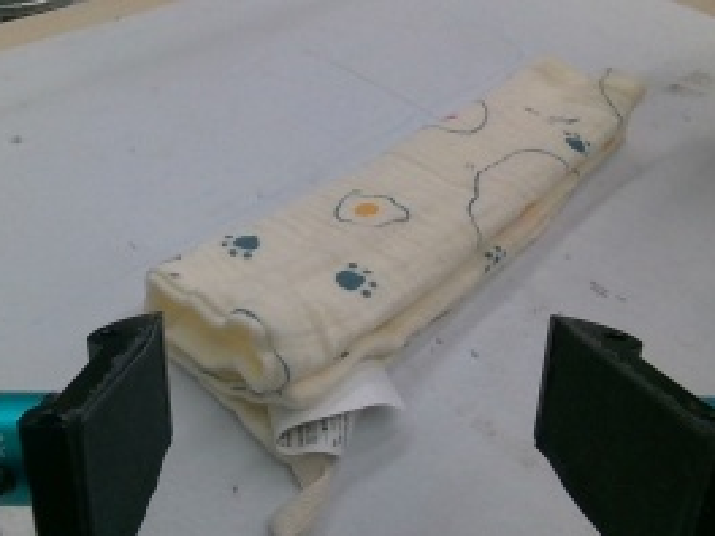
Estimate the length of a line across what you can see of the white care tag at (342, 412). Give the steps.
Real span ≈ 4.3 cm
Endpoints: (277, 444), (394, 387)
Span in pixels = √((394 - 277)² + (444 - 387)²) = 130 px
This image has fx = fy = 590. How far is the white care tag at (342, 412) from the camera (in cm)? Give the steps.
Distance = focal length × real span / span in pixels = 590 × 4.3 / 130 = 19.5 cm
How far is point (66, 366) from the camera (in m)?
0.207
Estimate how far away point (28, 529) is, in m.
0.170
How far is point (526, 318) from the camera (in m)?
0.240
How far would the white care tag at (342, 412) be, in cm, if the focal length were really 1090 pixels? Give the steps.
Distance = focal length × real span / span in pixels = 1090 × 4.3 / 130 = 36.1 cm
